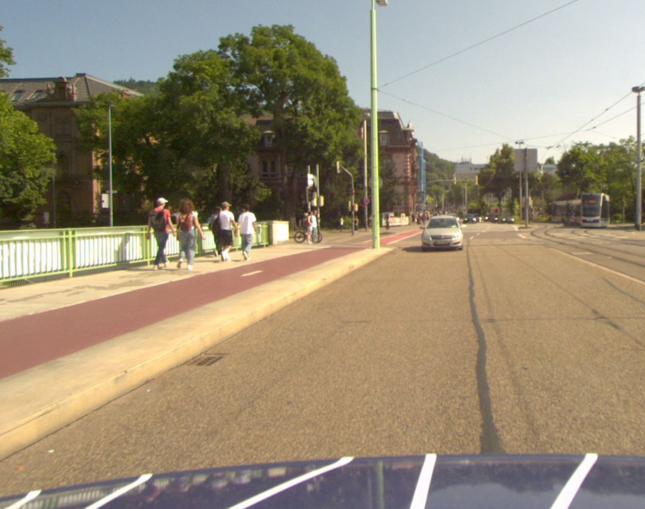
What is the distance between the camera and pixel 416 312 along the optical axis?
7.94m

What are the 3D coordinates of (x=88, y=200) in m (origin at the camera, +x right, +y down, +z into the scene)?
(-27.24, -6.98, 66.11)

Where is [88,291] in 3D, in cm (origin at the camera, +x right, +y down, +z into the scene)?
(-429, 66, 1061)

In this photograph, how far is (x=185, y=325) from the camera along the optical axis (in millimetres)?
7295

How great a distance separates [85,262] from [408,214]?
51337mm

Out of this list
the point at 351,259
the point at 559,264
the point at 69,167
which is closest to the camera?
the point at 559,264

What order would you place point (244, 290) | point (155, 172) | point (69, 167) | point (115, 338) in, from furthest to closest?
point (69, 167), point (155, 172), point (244, 290), point (115, 338)

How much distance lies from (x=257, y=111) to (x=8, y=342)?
48753mm

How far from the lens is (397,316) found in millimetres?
7763

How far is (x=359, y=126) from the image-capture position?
2371 inches

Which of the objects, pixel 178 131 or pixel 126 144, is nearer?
pixel 126 144

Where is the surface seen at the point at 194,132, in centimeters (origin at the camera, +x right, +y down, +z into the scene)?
(-1010, -1043, 4296)

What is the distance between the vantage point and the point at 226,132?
146 ft

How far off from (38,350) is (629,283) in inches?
394

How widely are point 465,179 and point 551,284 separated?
5176 cm

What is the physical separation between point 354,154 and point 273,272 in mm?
40440

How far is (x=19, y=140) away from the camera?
3910cm

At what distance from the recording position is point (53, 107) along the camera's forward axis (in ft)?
217

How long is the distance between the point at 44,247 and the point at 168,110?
39.4 metres

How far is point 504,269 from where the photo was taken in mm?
12545

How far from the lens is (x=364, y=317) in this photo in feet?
25.9

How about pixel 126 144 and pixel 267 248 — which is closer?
pixel 267 248

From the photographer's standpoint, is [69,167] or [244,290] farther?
[69,167]
